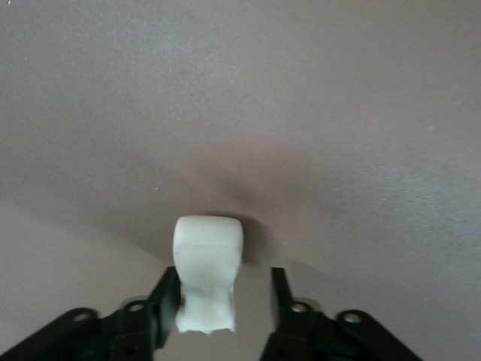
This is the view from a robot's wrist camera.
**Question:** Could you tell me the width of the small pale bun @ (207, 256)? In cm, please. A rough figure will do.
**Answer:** 3 cm

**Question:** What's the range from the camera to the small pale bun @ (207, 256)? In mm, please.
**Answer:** 146 mm

